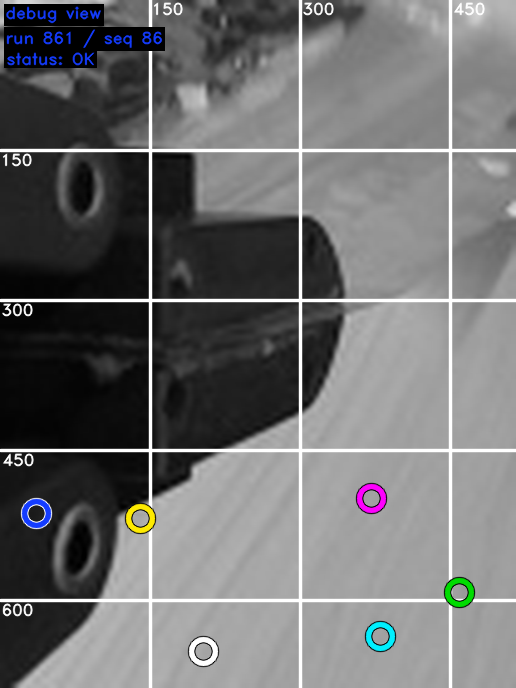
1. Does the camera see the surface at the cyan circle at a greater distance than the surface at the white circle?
yes
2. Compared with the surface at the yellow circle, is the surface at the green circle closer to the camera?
no
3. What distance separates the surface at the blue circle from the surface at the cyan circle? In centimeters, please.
39.6
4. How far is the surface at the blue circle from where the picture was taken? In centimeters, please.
6.9
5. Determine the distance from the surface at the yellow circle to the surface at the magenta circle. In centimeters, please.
12.8
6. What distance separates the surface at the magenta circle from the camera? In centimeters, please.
45.2
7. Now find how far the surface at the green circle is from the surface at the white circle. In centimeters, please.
16.5
